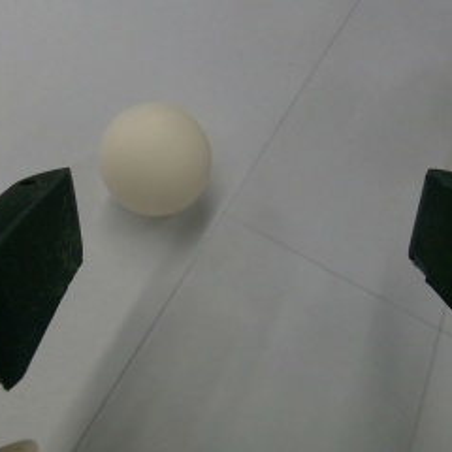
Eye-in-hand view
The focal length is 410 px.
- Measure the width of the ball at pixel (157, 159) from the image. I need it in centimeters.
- 3.7 centimeters.
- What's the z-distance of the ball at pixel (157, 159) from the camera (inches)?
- 5.1 inches.
